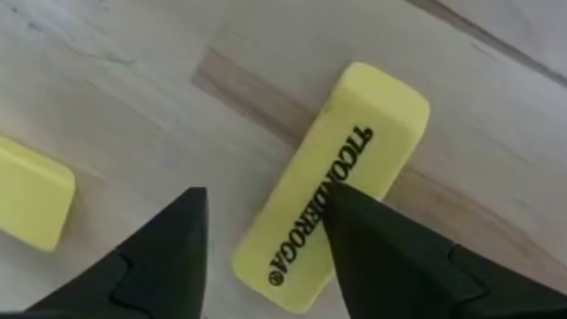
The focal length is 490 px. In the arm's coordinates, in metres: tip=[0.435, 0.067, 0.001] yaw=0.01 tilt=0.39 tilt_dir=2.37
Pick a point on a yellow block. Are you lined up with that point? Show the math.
Yellow block: at (365, 132)
Going straight down, the gripper lands at: (284, 204)
Offset right in the image ≈ 0.018 m
Offset up in the image ≈ 0.017 m
Image right, in the arm's axes = (cos(yaw), sin(yaw)) = (cos(0.01), sin(0.01)) = (1.000, 0.010)
Image up, in the arm's axes = (-sin(yaw), cos(yaw)) = (-0.010, 1.000)
Move = offset right × image right + offset up × image up = 0.018 × (1.000, 0.010) + 0.017 × (-0.010, 1.000) = (0.018, 0.017) m
New position = tip + move = (0.435, 0.067) + (0.018, 0.017) = (0.453, 0.084) m
Distance to move = √(0.018² + 0.017²) = 0.025 m
Lined up (within 0.02 m)? 0.025 ≥ 0.02, so no
